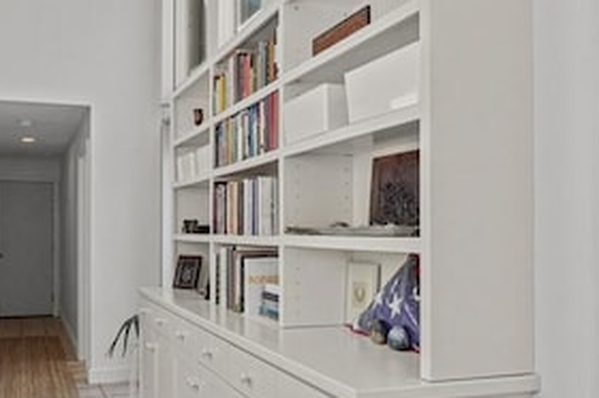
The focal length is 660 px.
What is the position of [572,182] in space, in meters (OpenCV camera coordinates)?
(0.62, -0.03, 1.62)

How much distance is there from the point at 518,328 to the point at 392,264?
575mm

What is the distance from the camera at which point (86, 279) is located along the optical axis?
5.29 m

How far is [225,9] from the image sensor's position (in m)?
3.92

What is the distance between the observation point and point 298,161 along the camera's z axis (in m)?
2.40

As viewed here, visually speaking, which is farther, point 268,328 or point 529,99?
point 268,328

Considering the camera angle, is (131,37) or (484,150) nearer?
(484,150)

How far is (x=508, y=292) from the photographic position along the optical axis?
1699 mm

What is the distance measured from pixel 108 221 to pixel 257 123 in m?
2.71

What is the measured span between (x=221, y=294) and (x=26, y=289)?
21.5ft

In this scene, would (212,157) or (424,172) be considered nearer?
(424,172)

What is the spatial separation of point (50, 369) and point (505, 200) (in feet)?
15.3

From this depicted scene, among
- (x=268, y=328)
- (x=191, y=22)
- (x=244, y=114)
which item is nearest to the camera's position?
(x=268, y=328)

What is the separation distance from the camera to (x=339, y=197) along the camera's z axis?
246cm

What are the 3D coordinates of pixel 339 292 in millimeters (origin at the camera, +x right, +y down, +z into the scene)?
(134, 343, 2441)

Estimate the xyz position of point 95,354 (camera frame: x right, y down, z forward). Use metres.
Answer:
(-1.59, 1.21, 4.92)

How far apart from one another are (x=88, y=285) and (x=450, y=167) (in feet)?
13.6

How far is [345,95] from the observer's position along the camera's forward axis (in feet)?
7.03

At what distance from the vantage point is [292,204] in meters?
2.40

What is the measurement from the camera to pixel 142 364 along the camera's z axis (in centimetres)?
383

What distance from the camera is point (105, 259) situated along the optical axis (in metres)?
5.02

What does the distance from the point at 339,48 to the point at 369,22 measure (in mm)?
184

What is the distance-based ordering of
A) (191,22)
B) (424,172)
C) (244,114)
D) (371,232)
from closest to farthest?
(424,172) < (371,232) < (244,114) < (191,22)
